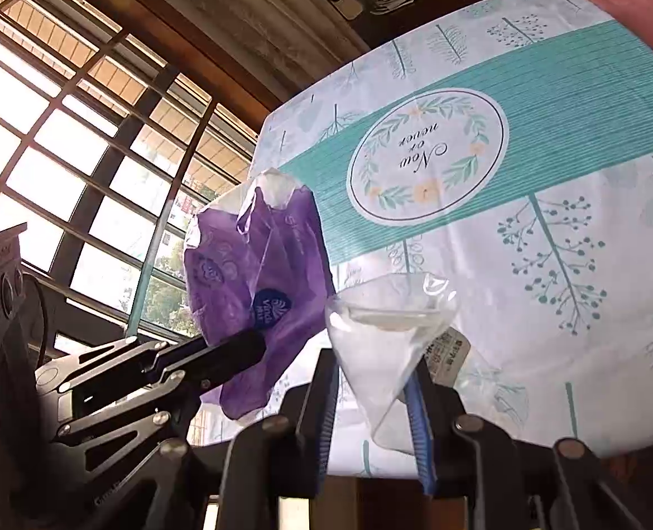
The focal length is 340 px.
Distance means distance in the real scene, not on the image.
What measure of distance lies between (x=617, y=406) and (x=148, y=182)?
0.877 meters

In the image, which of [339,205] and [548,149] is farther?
[339,205]

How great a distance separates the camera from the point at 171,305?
0.690 m

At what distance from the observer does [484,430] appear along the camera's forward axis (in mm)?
74

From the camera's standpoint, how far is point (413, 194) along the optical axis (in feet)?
1.103

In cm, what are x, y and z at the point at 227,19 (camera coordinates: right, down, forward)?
(-33.2, -75.2, 82.4)

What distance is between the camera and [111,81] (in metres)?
0.694

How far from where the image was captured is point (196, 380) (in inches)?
5.51

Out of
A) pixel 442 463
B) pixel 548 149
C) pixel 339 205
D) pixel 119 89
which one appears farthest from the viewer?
pixel 119 89

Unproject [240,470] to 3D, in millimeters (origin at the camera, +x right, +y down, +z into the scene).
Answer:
(-20, 44, 64)

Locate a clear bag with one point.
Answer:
(386, 338)

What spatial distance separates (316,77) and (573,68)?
928 mm

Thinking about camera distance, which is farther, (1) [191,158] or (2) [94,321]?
(1) [191,158]

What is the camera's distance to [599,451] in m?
0.142

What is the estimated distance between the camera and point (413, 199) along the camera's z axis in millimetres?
334

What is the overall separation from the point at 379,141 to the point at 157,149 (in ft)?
2.026

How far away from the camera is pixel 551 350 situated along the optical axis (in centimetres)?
19.4

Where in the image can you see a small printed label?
(447, 352)

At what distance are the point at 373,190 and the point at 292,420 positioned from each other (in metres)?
0.325
